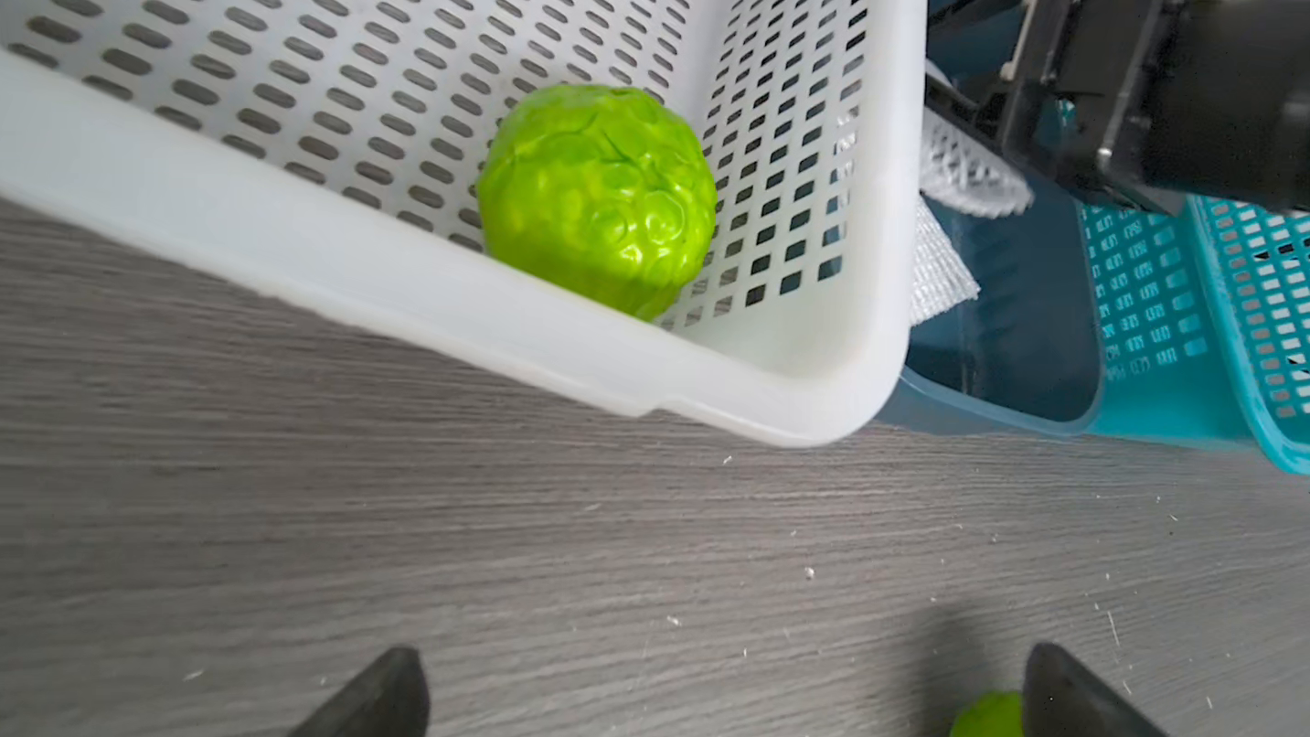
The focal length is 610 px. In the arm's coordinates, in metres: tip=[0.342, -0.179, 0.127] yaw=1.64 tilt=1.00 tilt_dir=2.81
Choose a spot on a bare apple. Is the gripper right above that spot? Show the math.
Bare apple: pixel (596, 198)
Spot straight below the gripper: (518, 656)
Gap right in the picture ≈ -0.013 m, ignoring height (the point only appears right of the landing spot because of the viewpoint)
Gap up in the picture ≈ 0.102 m
Picture right, in the arm's axes = (cos(yaw), sin(yaw)) = (cos(1.64), sin(1.64)) = (-0.069, 0.998)
Picture up, in the arm's axes = (-sin(yaw), cos(yaw)) = (-0.998, -0.069)
Move = gap right × picture right + gap up × picture up = -0.013 × (-0.069, 0.998) + 0.102 × (-0.998, -0.069) = (-0.101, -0.020) m
New position = tip + move = (0.342, -0.179) + (-0.101, -0.020) = (0.241, -0.199) m
Distance to move = √((-0.101)² + (-0.020)²) = 0.103 m
Lined up (within 0.02 m)? 0.103 ≥ 0.02, so no
